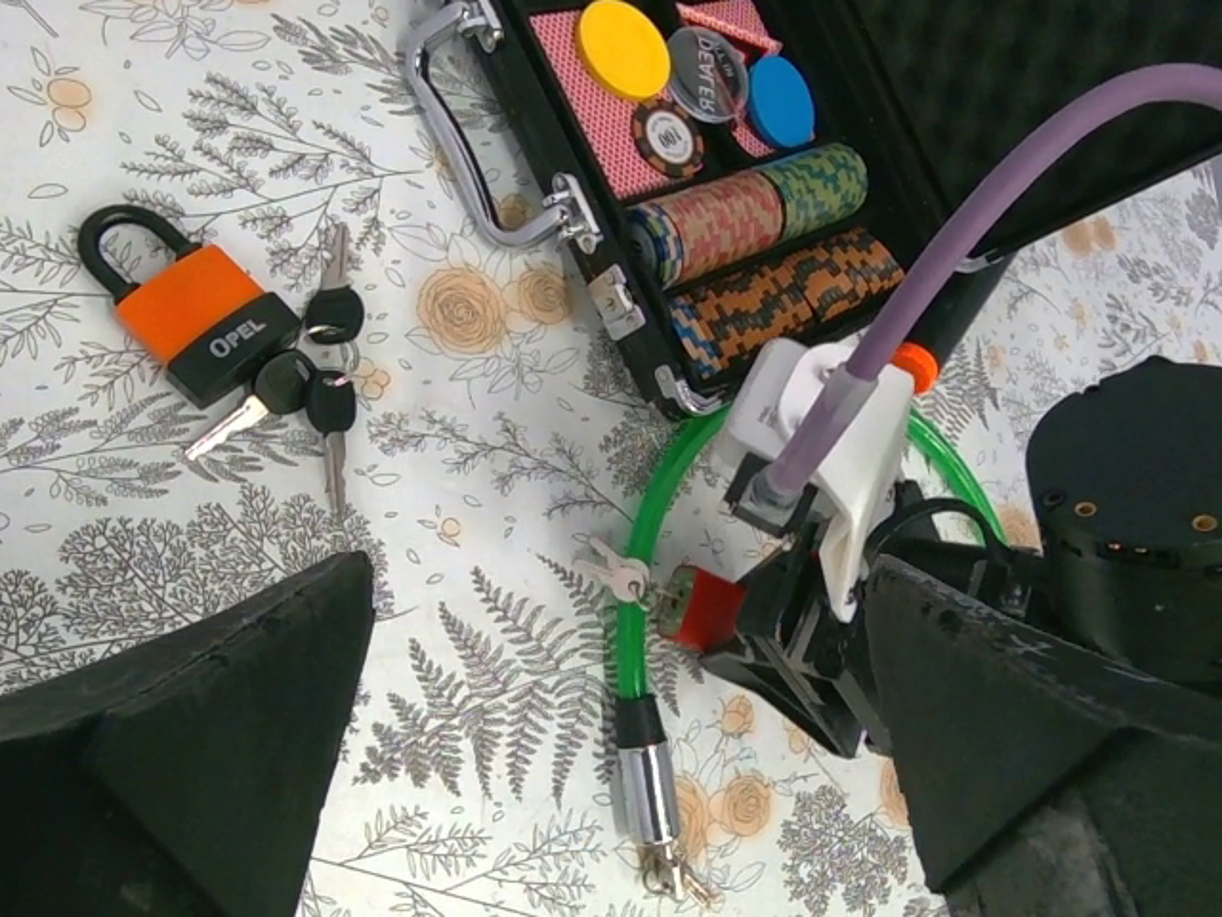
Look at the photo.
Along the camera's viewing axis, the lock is 276 mm out.
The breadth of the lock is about 42 mm.
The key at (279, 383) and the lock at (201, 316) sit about 34 mm from each other.
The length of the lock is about 76 mm.
